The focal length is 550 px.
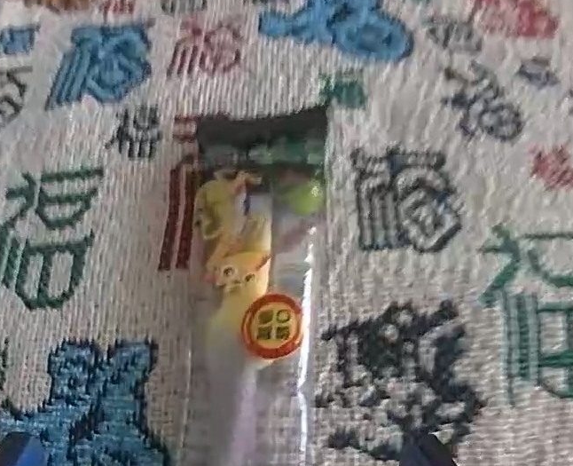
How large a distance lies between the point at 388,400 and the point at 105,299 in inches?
3.55

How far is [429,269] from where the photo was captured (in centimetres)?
15.9

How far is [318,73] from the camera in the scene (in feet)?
0.644

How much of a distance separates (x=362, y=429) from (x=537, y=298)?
0.066m

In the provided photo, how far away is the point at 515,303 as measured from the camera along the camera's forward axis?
0.153 metres

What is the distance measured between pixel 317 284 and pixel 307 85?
7.6 centimetres

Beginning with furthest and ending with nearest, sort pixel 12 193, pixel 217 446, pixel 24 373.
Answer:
1. pixel 12 193
2. pixel 24 373
3. pixel 217 446

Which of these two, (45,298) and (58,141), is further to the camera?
(58,141)

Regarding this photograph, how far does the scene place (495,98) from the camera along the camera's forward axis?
0.187m

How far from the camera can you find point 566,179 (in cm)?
17.1

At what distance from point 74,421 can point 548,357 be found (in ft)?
0.462

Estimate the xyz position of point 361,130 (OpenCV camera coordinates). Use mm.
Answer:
(26, -35, 184)

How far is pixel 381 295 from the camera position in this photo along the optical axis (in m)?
0.156

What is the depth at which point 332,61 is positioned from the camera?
19.9 centimetres

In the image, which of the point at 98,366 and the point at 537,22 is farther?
the point at 537,22

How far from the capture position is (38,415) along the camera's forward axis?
0.146 meters

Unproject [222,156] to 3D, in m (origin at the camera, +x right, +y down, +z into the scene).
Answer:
(-0.020, -0.024, 0.171)
